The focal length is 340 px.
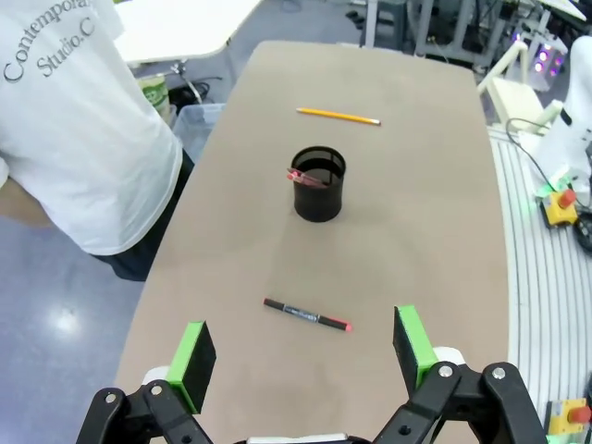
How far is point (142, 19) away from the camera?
3.389ft

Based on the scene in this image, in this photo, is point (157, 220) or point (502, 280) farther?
point (157, 220)

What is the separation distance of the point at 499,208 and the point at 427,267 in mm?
207

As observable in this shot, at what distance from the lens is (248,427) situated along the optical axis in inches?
16.22

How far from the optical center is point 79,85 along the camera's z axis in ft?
1.466

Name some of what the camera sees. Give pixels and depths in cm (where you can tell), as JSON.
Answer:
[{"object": "black mesh pen holder", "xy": [319, 184]}, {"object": "yellow pencil", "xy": [338, 116], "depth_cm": 67.7}]

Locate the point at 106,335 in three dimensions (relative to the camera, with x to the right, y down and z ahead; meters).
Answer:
(-0.926, 0.512, 1.408)

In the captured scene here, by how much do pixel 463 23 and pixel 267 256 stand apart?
2290mm

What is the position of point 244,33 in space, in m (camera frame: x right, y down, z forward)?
(-0.448, -1.694, 2.540)

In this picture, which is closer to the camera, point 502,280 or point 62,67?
point 62,67

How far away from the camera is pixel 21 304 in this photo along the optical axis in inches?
58.47

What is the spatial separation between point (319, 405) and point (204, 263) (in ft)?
0.939

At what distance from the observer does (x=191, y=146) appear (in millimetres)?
1886

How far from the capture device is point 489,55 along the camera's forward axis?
1993 mm

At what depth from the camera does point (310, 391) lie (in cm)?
43.4

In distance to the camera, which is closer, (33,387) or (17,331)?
(33,387)

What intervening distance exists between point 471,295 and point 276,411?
13.72 inches

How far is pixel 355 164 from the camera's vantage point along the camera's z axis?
0.619m
